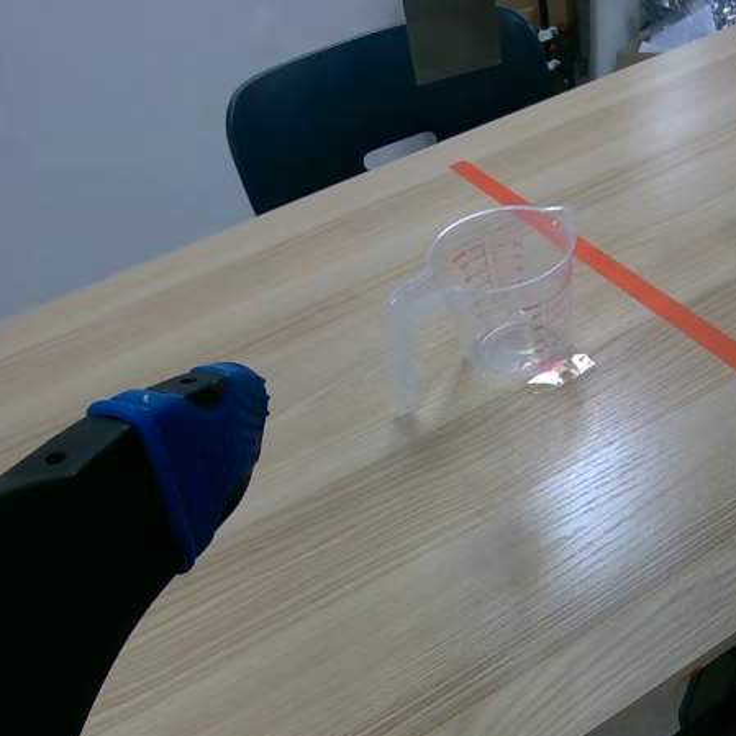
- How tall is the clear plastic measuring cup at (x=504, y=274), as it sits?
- I'd say 8.7 cm.
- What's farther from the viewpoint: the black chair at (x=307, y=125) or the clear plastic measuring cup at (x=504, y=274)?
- The farther one is the black chair.
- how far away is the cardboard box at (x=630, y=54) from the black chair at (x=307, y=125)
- It comes to 187.7 cm.
